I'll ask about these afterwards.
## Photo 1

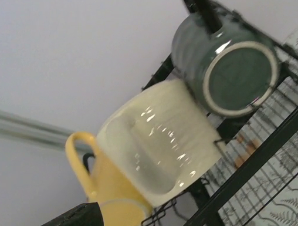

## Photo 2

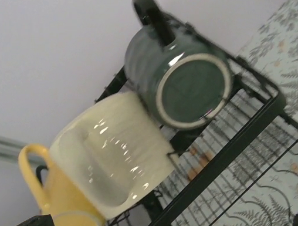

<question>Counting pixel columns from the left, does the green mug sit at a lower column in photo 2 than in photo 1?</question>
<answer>yes</answer>
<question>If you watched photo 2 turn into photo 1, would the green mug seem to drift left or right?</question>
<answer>right</answer>
